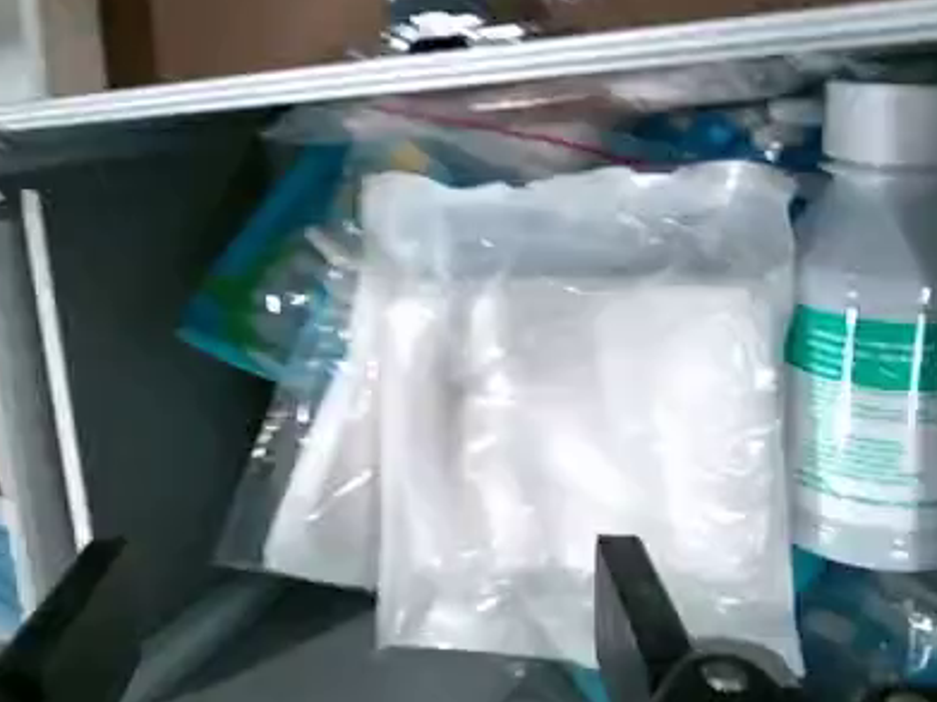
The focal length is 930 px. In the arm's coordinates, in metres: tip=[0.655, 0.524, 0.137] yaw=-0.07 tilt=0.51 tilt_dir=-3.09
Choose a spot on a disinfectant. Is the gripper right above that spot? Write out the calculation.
Disinfectant: pixel (880, 374)
Spot straight below the gripper: (513, 436)
Error right in the picture ~ 0.072 m
Error up in the picture ~ 0.020 m
Picture right, in the arm's axes = (cos(yaw), sin(yaw)) = (cos(-0.07), sin(-0.07)) = (0.998, -0.070)
Picture up, in the arm's axes = (-sin(yaw), cos(yaw)) = (0.070, 0.998)
Move = error right * picture right + error up * picture up = 0.072 * (0.998, -0.070) + 0.020 * (0.070, 0.998) = (0.073, 0.015) m
Goal = tip + move = (0.655, 0.524) + (0.073, 0.015) = (0.728, 0.539) m
Distance to move = sqrt(0.073**2 + 0.015**2) = 0.075 m
Lined up (within 0.02 m)? 0.075 >= 0.02, so no
